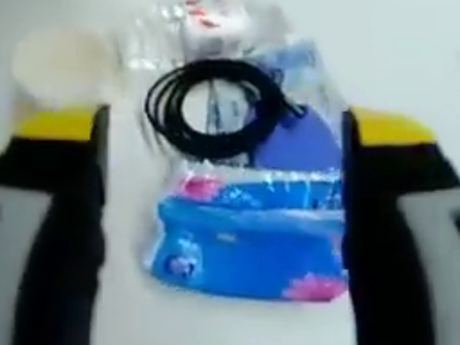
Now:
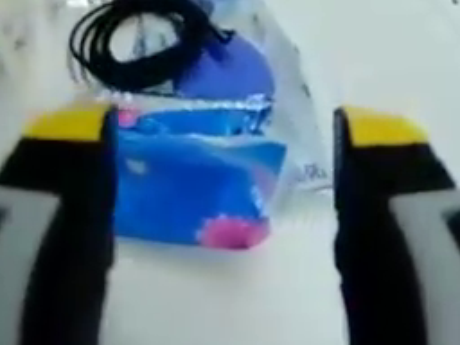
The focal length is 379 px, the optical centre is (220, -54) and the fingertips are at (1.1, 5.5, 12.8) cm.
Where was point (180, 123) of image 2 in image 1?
[263, 195]
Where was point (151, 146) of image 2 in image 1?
[235, 215]
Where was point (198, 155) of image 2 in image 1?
[281, 225]
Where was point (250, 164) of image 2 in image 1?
[330, 232]
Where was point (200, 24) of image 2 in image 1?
[275, 99]
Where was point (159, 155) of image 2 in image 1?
[244, 224]
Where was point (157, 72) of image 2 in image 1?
[235, 145]
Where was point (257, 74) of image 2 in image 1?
[325, 145]
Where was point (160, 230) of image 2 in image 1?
[249, 289]
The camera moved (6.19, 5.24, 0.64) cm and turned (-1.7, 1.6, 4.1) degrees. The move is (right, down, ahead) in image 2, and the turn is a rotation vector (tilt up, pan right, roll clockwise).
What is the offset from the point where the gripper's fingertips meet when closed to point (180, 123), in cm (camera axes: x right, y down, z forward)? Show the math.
Match in image 1: (263, 195)
Lens distortion: too large to triangulate
Depth ≈ 22.6 cm
Right of the camera ≈ -2.6 cm
Down from the camera ≈ 11.5 cm
Offset = (right, down, depth) - fingertips = (-2.6, 11.5, 22.6) - (1.1, 5.5, 12.8) = (-3.7, 6.0, 9.8) cm
Between the fingers? no
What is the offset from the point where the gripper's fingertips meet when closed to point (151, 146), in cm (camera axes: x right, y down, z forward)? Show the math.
Match in image 1: (235, 215)
Lens distortion: too large to triangulate
Depth ≈ 18.6 cm
Right of the camera ≈ -3.8 cm
Down from the camera ≈ 11.1 cm
Offset = (right, down, depth) - fingertips = (-3.8, 11.1, 18.6) - (1.1, 5.5, 12.8) = (-4.9, 5.6, 5.8) cm
Between the fingers? no
